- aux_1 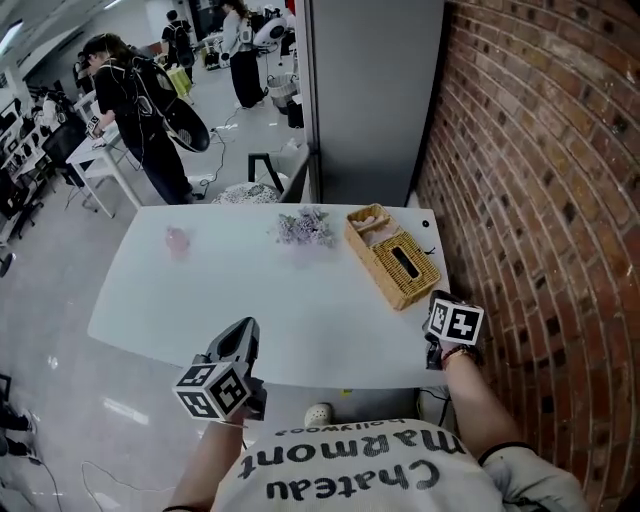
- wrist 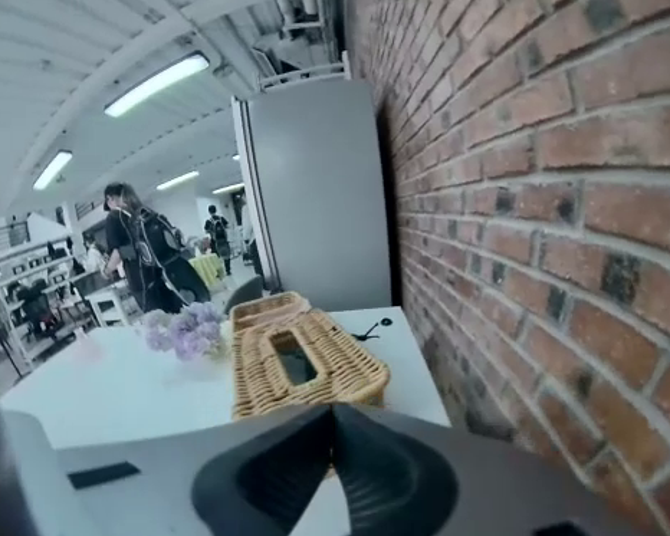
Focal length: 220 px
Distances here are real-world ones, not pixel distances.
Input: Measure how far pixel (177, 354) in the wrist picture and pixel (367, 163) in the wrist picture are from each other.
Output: Between pixel (177, 354) in the wrist picture and pixel (367, 163) in the wrist picture, the distance is 859mm.
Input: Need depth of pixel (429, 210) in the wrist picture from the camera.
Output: The z-distance from the camera to pixel (429, 210) in the wrist picture is 577mm.
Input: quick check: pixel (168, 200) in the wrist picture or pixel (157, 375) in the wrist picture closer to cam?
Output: Between pixel (168, 200) in the wrist picture and pixel (157, 375) in the wrist picture, the one closer to the camera is pixel (157, 375) in the wrist picture.
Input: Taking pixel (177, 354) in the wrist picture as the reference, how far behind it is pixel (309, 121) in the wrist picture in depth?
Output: Depth-wise, pixel (309, 121) in the wrist picture exceeds pixel (177, 354) in the wrist picture by 414mm.
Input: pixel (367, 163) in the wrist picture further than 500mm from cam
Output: Yes
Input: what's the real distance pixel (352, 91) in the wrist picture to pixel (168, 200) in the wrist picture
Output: Measured in 3D, the distance from pixel (352, 91) in the wrist picture to pixel (168, 200) in the wrist picture is 5411mm.
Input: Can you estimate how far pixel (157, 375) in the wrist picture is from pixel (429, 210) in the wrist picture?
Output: Pixel (429, 210) in the wrist picture and pixel (157, 375) in the wrist picture sit about 763mm from each other.
